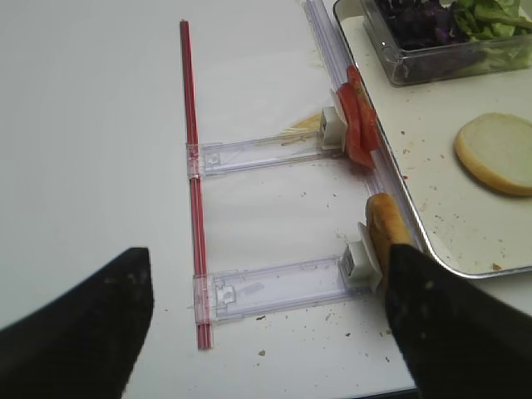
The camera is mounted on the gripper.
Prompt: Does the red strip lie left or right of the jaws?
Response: Left

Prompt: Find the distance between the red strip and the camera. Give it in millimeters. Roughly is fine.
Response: Approximately 369 mm

